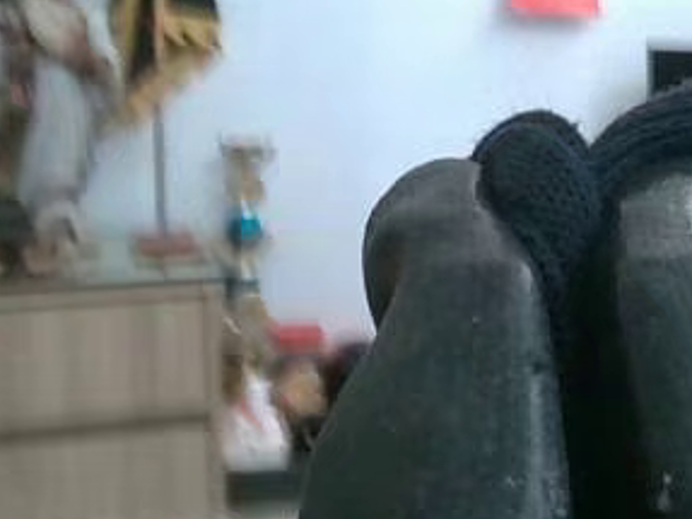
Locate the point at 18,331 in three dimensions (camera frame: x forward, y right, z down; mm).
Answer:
(1134, -356, 77)

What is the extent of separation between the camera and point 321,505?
0.214ft

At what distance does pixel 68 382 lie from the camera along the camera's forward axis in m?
1.154

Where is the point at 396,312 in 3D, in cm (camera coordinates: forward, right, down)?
(7.4, 0.4, 0.4)

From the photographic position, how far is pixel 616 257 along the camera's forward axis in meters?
0.076

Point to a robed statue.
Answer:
(3,42)

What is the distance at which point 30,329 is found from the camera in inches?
44.72

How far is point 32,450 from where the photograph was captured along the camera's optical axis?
3.795 ft

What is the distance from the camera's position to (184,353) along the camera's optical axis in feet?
3.888

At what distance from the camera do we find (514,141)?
86 mm

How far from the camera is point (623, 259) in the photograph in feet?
0.245

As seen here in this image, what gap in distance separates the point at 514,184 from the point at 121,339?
3.657ft
